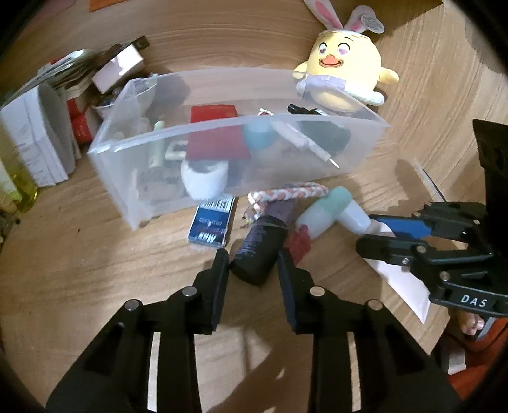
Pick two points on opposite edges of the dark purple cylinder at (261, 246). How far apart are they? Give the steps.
Real size ≈ 4.9 cm
Edge pixels: (243, 281), (277, 218)
Size in the image = √((277 - 243)² + (281 - 218)²) = 72 px
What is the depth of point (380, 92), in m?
0.30
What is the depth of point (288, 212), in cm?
14.7
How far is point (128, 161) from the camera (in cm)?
9.2
